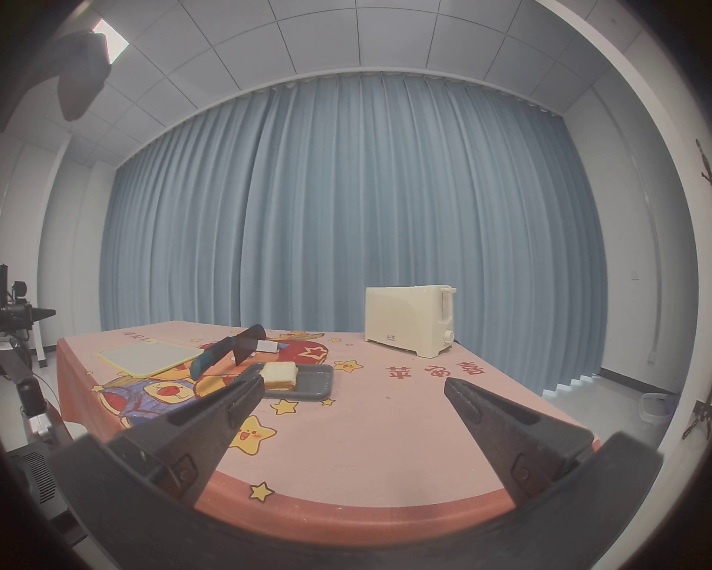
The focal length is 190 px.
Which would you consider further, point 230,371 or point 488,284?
point 488,284

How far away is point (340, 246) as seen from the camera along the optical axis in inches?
44.87

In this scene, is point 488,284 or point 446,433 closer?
point 446,433

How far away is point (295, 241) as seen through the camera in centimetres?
115.9

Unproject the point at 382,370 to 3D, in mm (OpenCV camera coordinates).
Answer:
(50, 157, 343)

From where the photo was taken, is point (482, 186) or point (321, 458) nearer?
point (321, 458)

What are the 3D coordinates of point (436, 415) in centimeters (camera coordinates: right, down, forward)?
(9.7, 15.7, 19.6)

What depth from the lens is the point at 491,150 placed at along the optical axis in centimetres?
106.3

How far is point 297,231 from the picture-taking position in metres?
1.16

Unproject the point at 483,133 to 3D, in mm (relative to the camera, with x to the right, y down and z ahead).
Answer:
(983, -1182, 1067)

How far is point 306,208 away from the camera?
1.16 meters

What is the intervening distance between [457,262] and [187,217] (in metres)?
2.05

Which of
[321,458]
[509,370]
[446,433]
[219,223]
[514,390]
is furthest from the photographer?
[219,223]

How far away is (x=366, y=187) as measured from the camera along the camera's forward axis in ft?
3.71

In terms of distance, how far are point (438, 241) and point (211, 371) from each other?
3.929ft

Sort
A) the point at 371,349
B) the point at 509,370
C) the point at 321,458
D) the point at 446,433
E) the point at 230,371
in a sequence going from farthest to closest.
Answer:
the point at 509,370 > the point at 371,349 > the point at 230,371 > the point at 446,433 > the point at 321,458

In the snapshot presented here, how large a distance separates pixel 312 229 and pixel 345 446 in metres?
1.15

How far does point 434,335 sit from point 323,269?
0.86 metres

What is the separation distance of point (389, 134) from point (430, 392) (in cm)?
148.3

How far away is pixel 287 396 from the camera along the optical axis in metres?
0.24

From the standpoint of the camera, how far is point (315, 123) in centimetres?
117.5

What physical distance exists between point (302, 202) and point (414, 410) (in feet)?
4.06

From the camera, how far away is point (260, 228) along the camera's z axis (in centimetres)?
120.2
